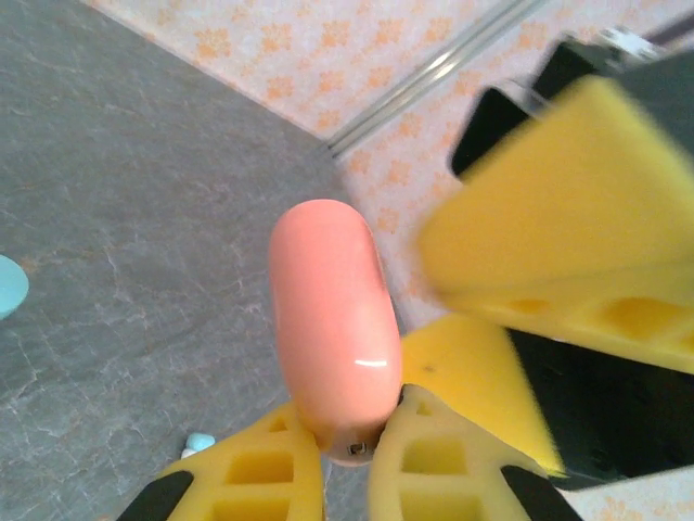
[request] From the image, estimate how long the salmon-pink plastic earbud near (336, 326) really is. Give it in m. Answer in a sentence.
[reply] My estimate is 0.051 m.
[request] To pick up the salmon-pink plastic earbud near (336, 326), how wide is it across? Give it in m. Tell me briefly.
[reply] Looks like 0.023 m.
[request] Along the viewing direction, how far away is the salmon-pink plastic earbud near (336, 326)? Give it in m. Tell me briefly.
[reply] Somewhere near 0.076 m.
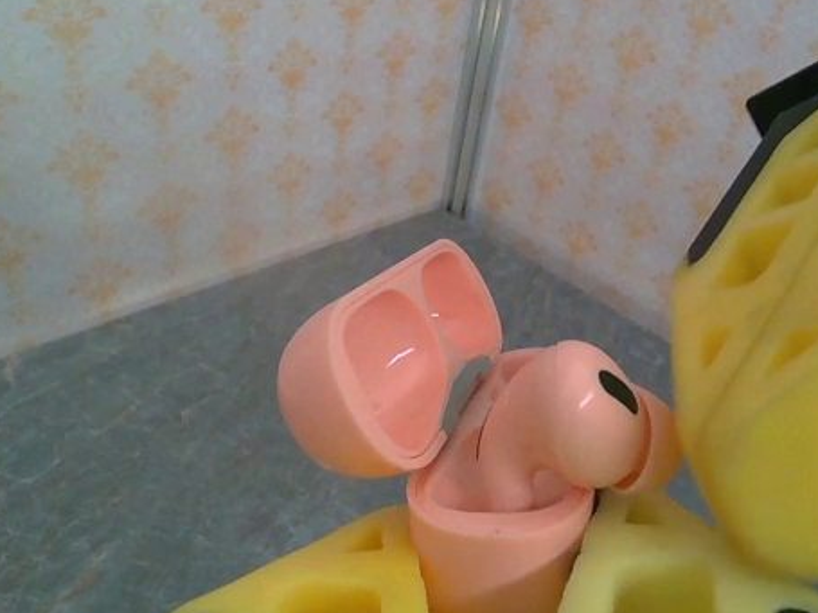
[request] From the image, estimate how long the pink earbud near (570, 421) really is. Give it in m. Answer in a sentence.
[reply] My estimate is 0.021 m.
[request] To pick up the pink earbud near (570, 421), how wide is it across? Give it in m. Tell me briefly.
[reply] Looks like 0.015 m.
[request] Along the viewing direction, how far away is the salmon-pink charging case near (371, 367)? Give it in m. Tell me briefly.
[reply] Somewhere near 0.086 m.
